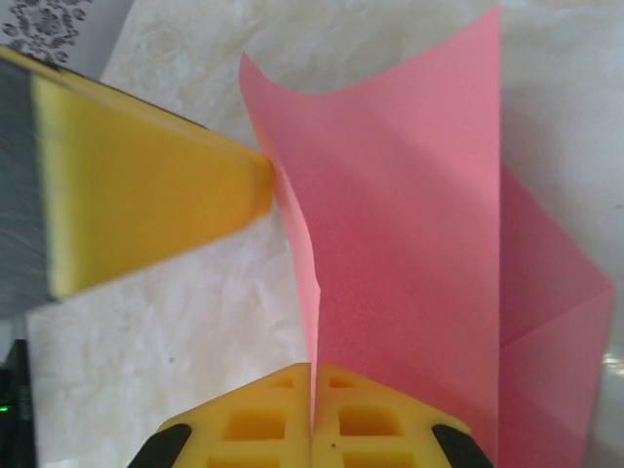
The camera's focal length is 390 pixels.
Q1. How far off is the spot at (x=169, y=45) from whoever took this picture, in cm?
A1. About 33.5 centimetres.

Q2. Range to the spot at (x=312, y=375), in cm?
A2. About 8.2 centimetres.

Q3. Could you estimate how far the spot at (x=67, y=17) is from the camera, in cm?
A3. About 45.9 centimetres.

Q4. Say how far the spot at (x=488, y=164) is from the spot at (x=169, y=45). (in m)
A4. About 0.323 metres.

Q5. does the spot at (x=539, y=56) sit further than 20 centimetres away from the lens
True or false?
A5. False.

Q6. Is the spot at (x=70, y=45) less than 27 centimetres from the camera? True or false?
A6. False.

